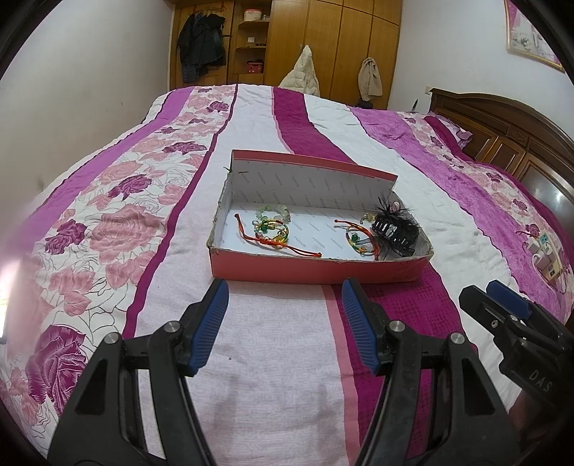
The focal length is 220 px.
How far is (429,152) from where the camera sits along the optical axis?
965mm

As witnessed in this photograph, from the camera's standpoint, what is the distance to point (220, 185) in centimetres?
37.4

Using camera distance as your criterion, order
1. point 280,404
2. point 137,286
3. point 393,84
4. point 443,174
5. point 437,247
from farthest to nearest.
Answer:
point 393,84
point 443,174
point 437,247
point 137,286
point 280,404

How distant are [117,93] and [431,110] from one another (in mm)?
2931

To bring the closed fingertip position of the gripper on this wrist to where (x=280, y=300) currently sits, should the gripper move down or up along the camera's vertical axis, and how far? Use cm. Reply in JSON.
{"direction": "down", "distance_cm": 3.8}

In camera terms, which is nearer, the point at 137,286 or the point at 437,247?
the point at 137,286

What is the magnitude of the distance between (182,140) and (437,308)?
2.259 ft

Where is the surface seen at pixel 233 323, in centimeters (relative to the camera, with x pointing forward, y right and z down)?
(18.8, -4.6, 8.9)

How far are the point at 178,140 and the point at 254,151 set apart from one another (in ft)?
1.317

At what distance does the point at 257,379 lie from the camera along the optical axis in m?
0.150

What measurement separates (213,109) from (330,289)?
97.7 centimetres

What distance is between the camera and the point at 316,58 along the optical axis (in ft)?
6.295

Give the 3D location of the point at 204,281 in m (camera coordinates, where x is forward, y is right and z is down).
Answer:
(0.219, -0.084, 0.056)

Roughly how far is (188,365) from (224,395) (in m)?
0.115

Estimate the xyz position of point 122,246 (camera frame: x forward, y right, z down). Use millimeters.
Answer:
(236, -214, 24)

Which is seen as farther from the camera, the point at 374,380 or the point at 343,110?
the point at 343,110

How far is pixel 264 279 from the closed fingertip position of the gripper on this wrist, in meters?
0.097

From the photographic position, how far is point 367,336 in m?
0.075

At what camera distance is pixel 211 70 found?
227.7 cm

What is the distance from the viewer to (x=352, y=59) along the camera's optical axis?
1.915 meters

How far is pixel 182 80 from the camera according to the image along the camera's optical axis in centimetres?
232.0

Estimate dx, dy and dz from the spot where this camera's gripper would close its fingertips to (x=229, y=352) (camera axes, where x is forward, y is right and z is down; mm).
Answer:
(34, -47, 73)

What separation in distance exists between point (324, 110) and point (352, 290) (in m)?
1.158

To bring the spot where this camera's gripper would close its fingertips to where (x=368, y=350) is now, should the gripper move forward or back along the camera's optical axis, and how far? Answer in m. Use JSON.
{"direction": "back", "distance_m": 0.059}

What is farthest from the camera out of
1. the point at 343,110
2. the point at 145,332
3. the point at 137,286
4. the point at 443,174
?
the point at 343,110

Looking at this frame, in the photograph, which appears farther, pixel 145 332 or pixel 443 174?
pixel 443 174

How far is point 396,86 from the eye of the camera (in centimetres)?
201.0
